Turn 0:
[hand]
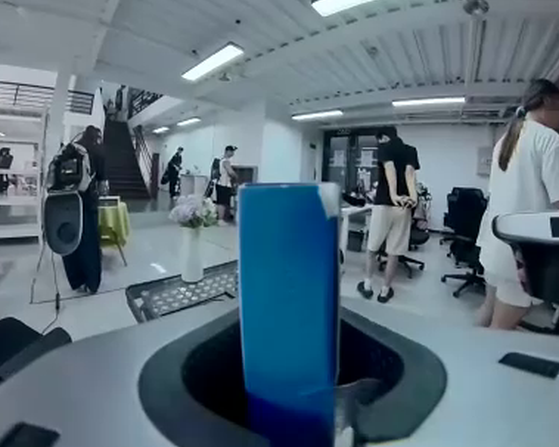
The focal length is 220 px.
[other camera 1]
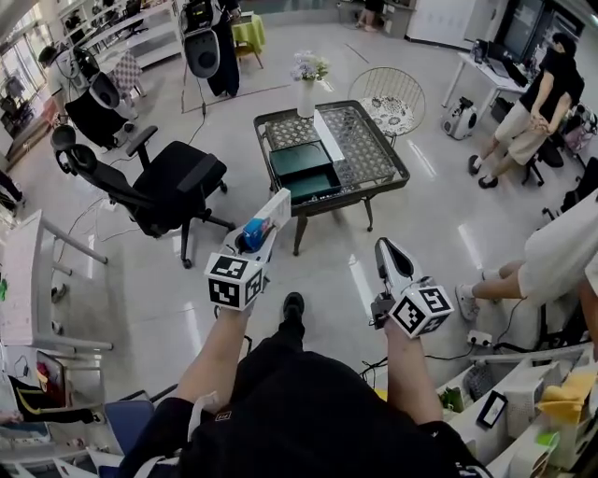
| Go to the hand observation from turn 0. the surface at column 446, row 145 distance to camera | 13 ft. |
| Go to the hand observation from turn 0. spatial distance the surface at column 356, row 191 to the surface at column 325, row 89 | 7 ft. |
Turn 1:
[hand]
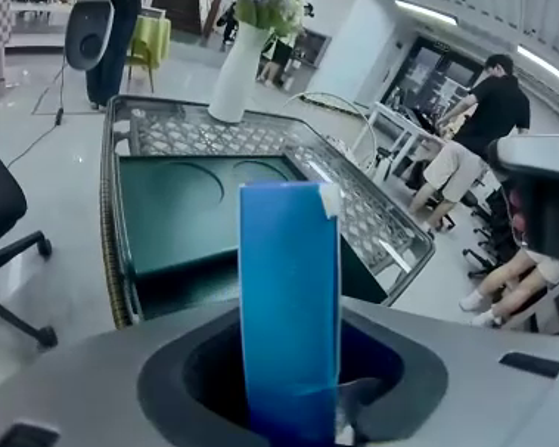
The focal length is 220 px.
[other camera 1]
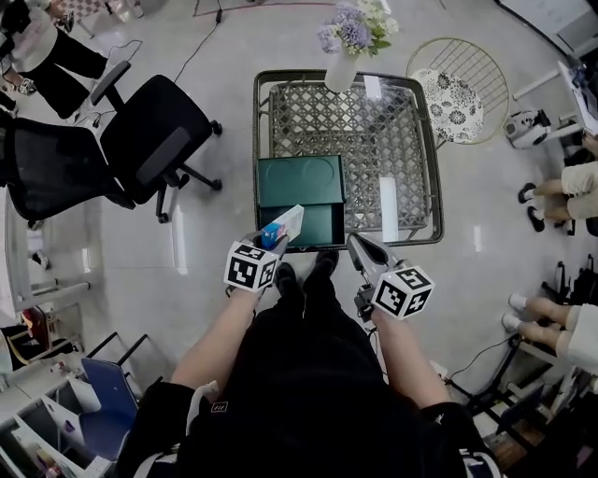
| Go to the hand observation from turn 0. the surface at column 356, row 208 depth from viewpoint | 9 ft. |
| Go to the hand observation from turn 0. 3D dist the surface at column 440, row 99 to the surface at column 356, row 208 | 7 ft. |
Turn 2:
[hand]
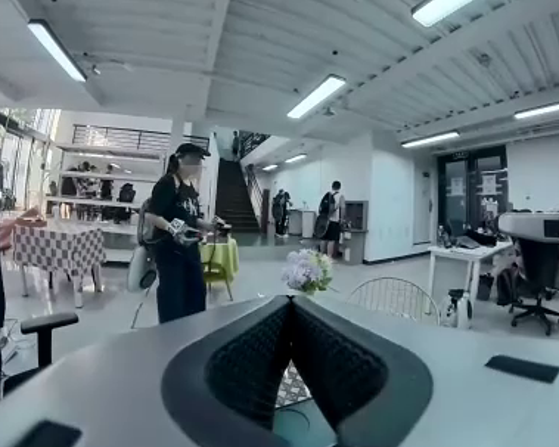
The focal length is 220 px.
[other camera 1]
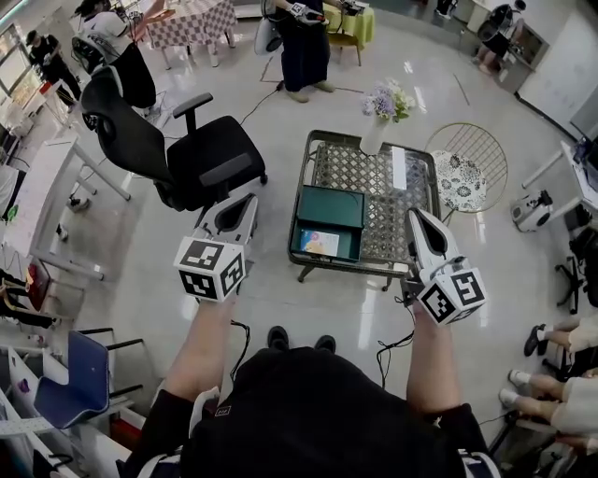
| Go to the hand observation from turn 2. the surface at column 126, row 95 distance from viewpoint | 9 ft. |
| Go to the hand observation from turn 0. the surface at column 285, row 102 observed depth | 15 ft. |
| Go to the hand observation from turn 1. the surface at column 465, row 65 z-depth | 10 ft. |
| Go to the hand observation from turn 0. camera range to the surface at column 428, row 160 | 14 ft. |
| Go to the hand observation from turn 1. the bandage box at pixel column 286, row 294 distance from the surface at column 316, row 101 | 15 ft. |
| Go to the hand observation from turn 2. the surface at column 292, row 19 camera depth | 5 ft. |
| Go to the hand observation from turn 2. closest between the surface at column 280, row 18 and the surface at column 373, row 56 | The surface at column 280, row 18. |
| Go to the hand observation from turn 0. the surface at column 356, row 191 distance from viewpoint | 12 ft. |
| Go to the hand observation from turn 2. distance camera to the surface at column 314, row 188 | 18 ft. |
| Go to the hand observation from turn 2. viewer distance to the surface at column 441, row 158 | 15 ft. |
